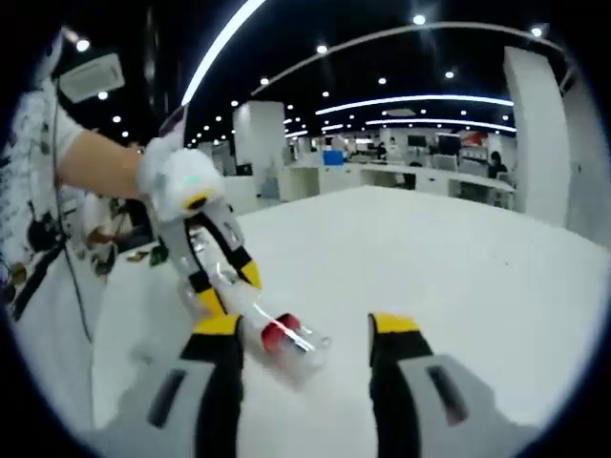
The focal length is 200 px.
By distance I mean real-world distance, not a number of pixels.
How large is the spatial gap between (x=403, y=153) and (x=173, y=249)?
5594 mm

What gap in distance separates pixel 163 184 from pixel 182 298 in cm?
18.5

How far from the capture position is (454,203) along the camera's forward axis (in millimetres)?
615

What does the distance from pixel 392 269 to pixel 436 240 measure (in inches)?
6.31

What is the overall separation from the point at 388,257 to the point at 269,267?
199 millimetres

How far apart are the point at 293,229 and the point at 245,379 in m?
0.37

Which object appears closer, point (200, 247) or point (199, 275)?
point (199, 275)

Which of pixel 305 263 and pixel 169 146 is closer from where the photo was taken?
pixel 169 146

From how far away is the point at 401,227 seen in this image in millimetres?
438

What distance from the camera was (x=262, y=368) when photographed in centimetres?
14.4

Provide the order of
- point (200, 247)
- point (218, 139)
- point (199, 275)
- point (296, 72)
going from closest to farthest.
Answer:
point (199, 275) → point (200, 247) → point (296, 72) → point (218, 139)

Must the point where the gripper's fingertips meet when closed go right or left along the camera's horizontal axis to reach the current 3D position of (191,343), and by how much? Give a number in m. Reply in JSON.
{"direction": "left", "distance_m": 0.066}

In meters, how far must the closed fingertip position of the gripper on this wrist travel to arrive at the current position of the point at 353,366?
0.08

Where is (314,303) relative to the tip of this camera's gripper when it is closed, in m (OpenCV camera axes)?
(-0.001, 0.039, 0.102)

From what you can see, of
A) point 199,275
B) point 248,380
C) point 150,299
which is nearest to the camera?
point 248,380

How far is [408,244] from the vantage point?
0.35m

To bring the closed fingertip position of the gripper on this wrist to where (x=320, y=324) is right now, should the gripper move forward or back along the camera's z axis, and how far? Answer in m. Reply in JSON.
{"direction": "forward", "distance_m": 0.068}

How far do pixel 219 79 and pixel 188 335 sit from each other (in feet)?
14.30

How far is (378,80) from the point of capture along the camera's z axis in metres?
3.14

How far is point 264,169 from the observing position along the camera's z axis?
436.4cm

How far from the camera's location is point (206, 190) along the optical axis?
0.496 feet

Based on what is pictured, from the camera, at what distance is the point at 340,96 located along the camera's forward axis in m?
4.23

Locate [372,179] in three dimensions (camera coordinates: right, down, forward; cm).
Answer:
(95.4, -67.6, 270.0)

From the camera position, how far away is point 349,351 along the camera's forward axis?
158mm

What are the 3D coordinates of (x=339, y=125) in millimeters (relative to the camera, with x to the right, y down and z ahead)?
(959, -2946, 5208)

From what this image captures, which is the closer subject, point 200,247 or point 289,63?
point 200,247

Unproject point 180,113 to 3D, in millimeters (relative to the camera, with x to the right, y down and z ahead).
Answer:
(-431, -392, 502)
